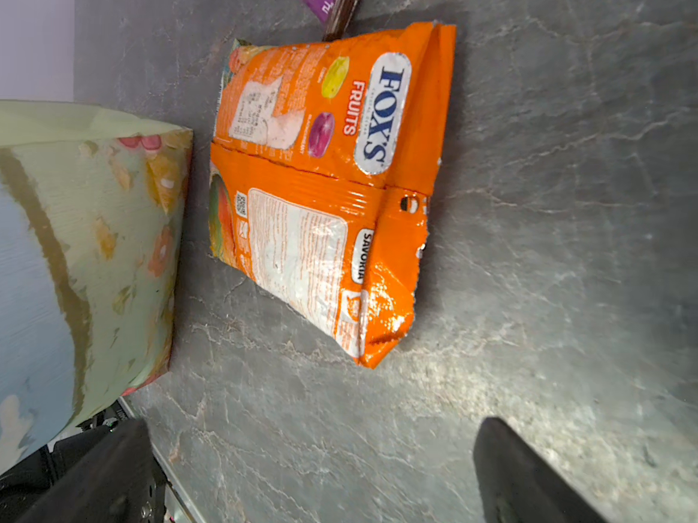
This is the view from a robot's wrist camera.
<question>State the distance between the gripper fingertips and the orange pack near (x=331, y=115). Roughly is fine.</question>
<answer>About 11 cm.</answer>
